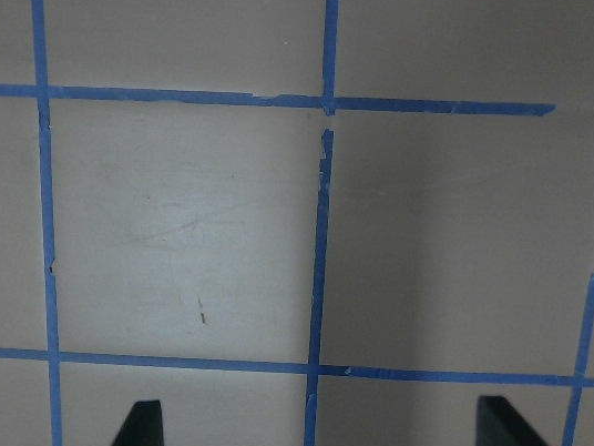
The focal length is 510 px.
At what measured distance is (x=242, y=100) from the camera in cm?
42.8

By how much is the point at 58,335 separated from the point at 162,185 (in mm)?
174

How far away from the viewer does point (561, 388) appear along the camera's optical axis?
48.2 cm

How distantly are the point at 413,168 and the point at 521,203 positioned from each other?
9.7 centimetres

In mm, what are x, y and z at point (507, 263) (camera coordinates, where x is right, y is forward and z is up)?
(184, 458, -35)

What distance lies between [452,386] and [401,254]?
0.136 metres

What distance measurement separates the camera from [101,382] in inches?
18.81

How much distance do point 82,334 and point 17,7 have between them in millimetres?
287

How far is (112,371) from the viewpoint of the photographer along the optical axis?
476 millimetres

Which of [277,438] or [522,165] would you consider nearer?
[522,165]

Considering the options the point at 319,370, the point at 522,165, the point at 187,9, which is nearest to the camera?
the point at 187,9

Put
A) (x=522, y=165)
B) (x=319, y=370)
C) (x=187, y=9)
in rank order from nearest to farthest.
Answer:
(x=187, y=9)
(x=522, y=165)
(x=319, y=370)

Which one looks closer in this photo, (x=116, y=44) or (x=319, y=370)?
(x=116, y=44)

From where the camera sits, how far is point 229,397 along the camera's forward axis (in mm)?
482

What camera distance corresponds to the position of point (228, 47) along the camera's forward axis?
0.420 meters

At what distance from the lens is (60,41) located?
1.370 feet

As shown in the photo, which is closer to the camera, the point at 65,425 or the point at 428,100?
the point at 428,100

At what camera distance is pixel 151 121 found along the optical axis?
0.431m

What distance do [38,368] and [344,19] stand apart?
41.7 centimetres

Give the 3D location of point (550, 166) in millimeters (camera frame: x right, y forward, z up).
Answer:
(213, 441, 47)

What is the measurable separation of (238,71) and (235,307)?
0.206 meters

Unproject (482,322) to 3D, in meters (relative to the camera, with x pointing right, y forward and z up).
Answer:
(0.166, 0.468, -0.089)

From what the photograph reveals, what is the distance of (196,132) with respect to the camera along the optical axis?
17.05 inches
